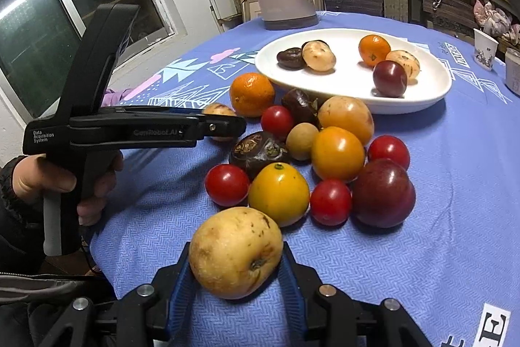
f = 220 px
The pale yellow fruit seen at [235, 249] is roughly 39 mm across.
As the crow flies, the pale yellow fruit seen at [235, 249] to the orange seen at [252, 92] is 164 mm.
A straight line from the yellow tomato seen at [279, 190] to the white plate seen at [350, 79] would be 201 mm long.
